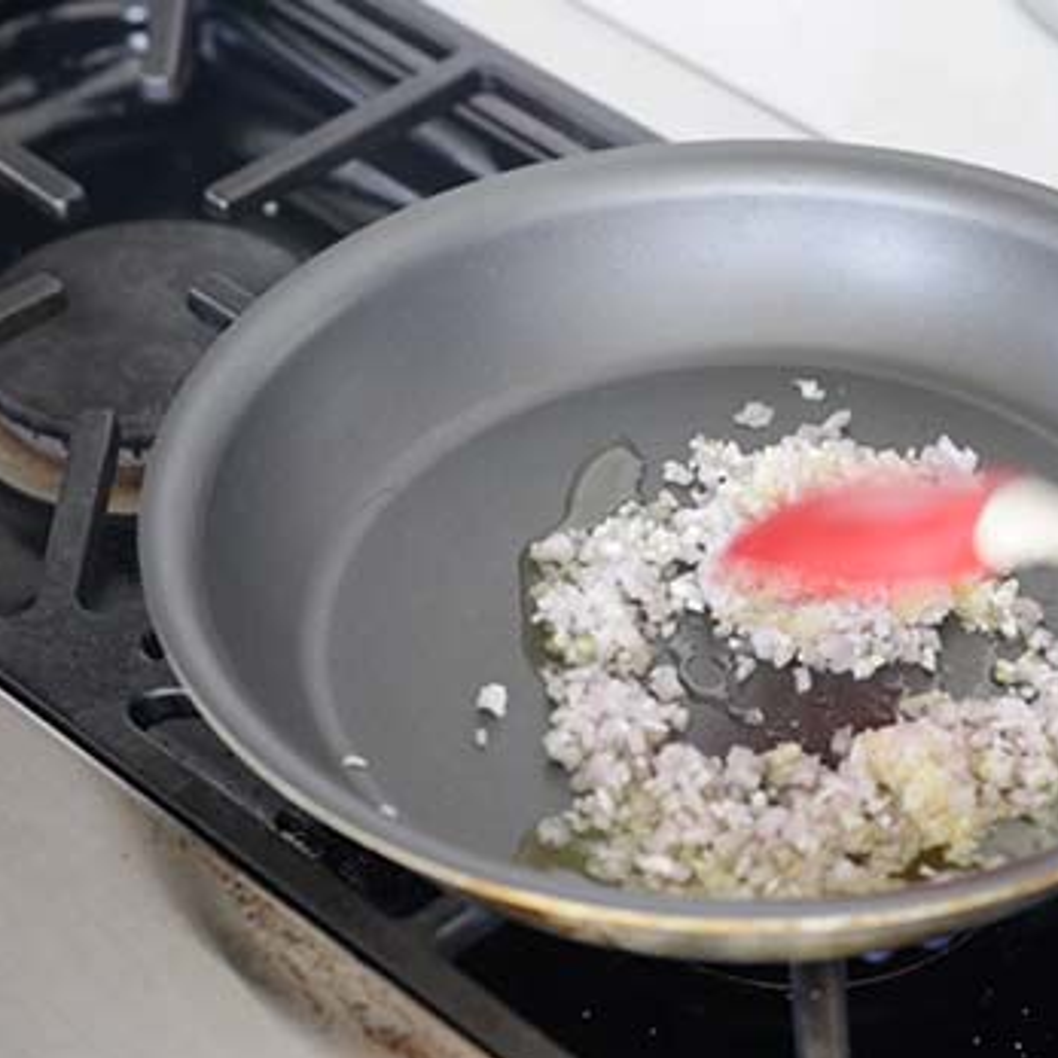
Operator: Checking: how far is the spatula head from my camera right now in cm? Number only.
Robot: 96.9
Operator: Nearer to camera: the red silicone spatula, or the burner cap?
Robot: red silicone spatula
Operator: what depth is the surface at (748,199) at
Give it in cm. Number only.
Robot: 112.2
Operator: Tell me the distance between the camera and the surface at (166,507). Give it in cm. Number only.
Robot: 100.4
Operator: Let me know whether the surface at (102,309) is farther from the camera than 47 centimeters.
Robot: yes
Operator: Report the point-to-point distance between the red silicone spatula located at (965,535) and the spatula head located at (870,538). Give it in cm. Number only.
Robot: 3.6
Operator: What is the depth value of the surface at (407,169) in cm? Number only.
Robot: 122.9
